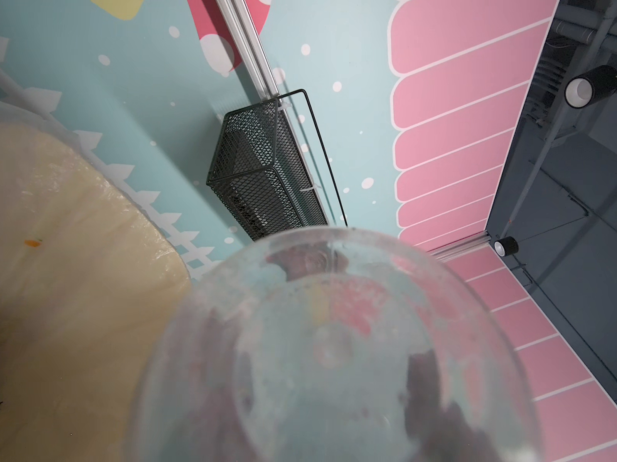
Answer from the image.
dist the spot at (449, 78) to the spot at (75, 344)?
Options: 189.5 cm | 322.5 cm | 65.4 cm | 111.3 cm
65.4 cm

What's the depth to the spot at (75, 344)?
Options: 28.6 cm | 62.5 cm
28.6 cm

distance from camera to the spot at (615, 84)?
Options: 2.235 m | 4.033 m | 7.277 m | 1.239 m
1.239 m

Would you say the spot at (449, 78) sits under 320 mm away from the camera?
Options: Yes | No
No

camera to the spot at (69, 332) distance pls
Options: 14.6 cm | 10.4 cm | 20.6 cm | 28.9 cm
28.9 cm

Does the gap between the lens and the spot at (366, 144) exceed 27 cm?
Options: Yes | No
Yes

